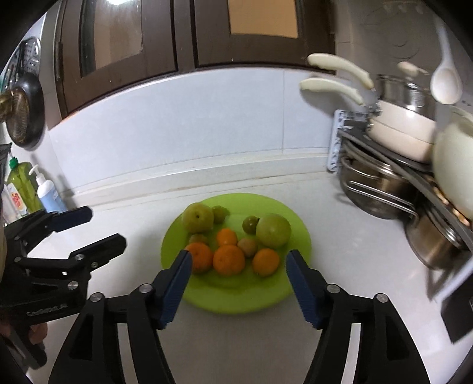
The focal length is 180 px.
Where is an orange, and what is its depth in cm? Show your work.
Pixel: (229, 258)
Endpoints: (227, 244), (230, 275)
Apparent span = √((230 - 227)² + (275 - 244)²) = 31 px
Physical span ≈ 4.0 cm
Depth = focal length · physical span / apparent span = 180 · 4.0 / 31 = 23.2 cm
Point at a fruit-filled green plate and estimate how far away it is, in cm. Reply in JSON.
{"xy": [245, 292], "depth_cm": 20.4}
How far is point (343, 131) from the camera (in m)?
0.327
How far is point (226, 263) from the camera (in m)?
0.214
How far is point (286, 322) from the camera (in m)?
0.177
